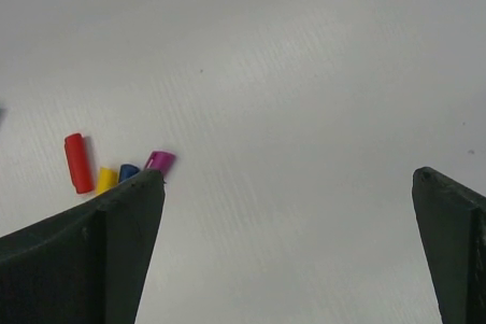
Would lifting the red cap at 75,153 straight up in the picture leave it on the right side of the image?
no
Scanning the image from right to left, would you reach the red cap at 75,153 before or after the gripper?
after
